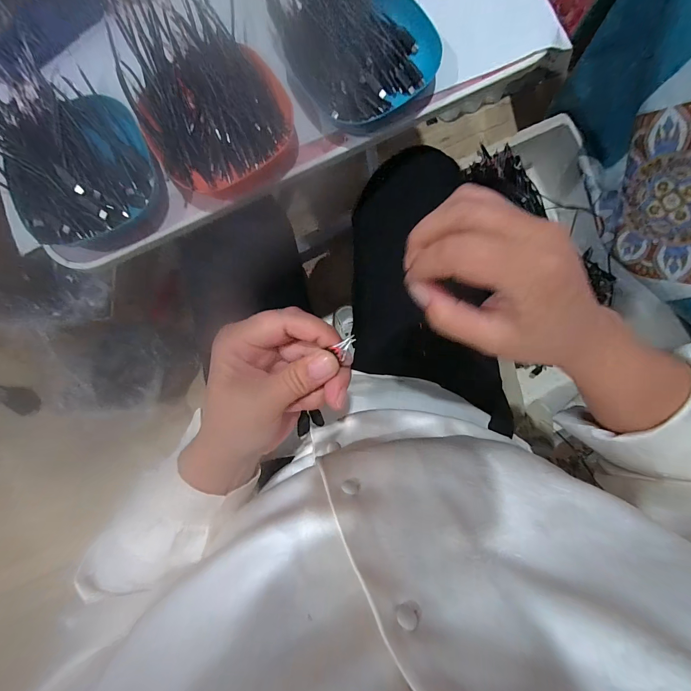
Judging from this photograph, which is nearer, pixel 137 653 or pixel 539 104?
pixel 137 653

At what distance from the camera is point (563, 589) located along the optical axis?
16.0 cm

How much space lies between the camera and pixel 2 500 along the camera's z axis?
3.387ft

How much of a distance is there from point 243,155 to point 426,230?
0.250m

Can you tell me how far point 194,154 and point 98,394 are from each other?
50.6cm

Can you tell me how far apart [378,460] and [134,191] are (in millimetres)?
357

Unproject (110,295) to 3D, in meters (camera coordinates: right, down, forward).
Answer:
(-0.454, -0.096, 0.637)

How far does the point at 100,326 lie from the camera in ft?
2.026

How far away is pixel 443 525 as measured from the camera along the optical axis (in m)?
0.194

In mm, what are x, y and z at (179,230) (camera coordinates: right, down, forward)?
(-176, -121, 349)

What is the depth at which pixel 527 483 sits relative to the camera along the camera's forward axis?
212mm

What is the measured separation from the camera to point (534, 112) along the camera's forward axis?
33.91 inches

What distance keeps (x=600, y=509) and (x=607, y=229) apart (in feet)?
2.312

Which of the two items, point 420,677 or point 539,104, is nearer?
point 420,677

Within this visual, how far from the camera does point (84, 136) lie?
33.1 centimetres

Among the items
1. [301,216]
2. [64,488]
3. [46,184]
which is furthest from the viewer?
[64,488]

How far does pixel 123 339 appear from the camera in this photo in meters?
0.656

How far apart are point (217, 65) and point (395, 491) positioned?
16.19 inches

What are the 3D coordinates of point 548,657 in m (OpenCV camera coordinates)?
(0.087, 0.134, 0.143)

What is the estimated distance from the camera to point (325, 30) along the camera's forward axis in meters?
0.329

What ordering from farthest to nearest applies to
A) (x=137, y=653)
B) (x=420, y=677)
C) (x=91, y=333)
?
(x=91, y=333), (x=137, y=653), (x=420, y=677)

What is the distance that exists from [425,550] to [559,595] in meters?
0.063

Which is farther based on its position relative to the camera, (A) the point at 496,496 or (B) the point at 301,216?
(B) the point at 301,216
